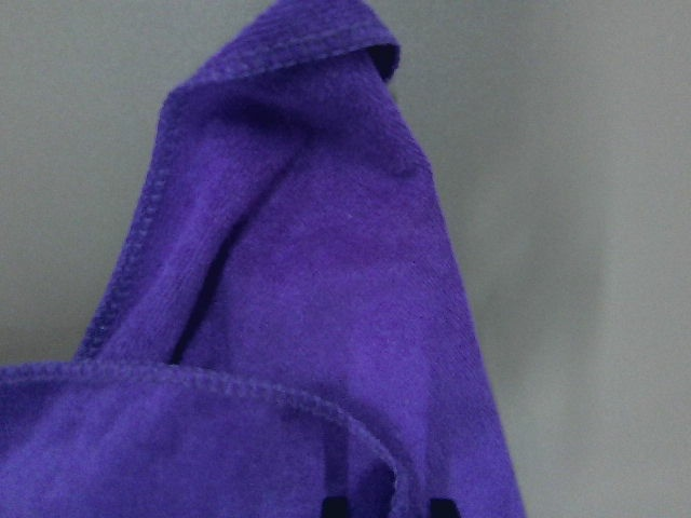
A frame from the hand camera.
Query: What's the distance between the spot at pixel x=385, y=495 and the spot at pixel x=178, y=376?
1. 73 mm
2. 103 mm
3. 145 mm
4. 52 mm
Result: 1
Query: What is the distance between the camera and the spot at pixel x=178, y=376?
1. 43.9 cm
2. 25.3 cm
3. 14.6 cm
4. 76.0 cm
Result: 3
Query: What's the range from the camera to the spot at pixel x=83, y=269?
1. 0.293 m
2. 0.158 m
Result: 2
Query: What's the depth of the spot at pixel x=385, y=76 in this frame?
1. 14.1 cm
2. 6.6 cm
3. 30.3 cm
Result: 1
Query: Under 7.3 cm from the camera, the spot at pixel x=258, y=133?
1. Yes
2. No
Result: 2
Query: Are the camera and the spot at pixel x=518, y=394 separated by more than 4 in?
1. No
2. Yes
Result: 2
